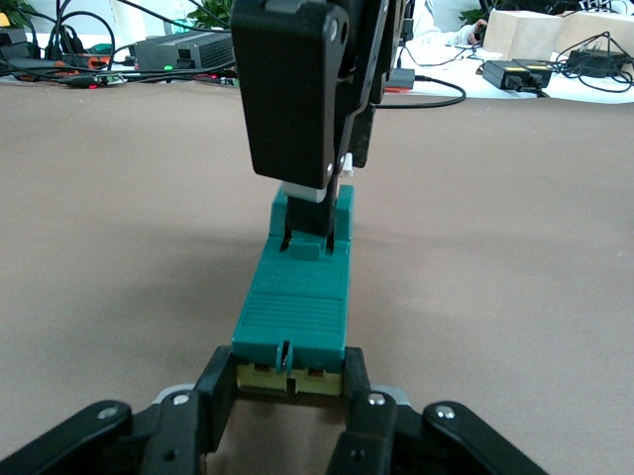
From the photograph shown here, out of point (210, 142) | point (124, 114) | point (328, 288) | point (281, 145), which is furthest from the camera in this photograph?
point (124, 114)

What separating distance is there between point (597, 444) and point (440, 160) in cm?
27.1

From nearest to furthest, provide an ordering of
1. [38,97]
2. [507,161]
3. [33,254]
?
[33,254], [507,161], [38,97]

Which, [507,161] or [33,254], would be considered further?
[507,161]

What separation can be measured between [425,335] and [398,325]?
0.54 inches

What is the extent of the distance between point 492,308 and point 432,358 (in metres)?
0.051

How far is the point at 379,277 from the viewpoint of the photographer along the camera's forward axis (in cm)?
22.0

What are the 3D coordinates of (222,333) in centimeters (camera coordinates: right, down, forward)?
(-4.7, 4.4, 18.5)

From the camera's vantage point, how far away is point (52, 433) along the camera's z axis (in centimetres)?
9.9

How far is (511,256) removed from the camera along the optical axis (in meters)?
0.238

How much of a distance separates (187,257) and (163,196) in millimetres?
90

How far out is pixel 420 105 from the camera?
20.37 inches

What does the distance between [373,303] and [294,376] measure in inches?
2.69

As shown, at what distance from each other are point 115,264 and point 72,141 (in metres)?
0.254

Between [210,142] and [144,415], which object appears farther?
[210,142]

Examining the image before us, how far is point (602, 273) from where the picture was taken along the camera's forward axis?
22.6cm

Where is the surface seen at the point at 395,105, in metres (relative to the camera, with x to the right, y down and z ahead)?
(0.102, -0.184, 0.515)

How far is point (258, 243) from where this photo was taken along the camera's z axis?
9.79 inches

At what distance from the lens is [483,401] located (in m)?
0.156

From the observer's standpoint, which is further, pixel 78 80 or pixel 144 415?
pixel 78 80

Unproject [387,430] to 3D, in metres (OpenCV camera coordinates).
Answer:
(0.018, 0.049, 0.099)

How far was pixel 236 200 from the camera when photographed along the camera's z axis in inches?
11.66

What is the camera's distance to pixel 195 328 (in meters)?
0.188
